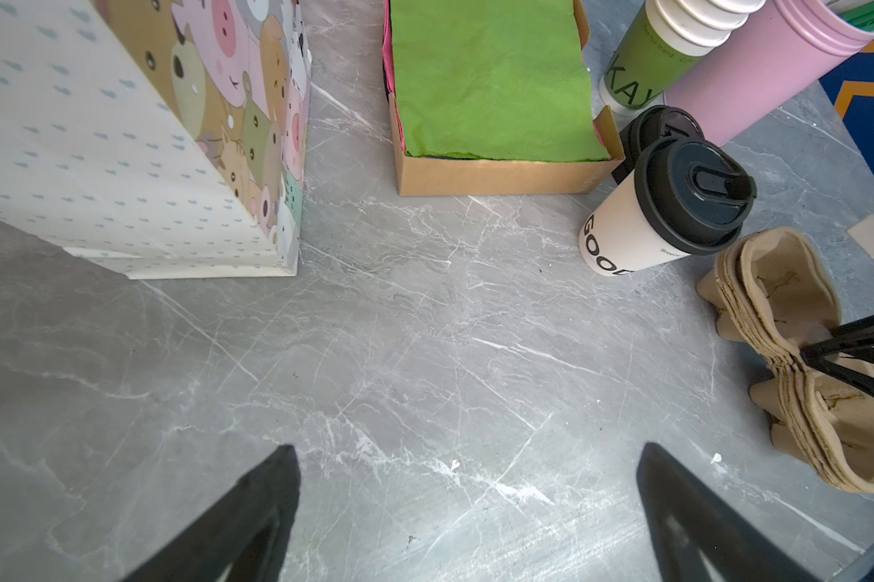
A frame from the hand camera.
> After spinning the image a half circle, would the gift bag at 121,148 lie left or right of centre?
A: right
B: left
A
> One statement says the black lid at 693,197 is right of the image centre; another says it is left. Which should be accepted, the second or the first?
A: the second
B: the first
B
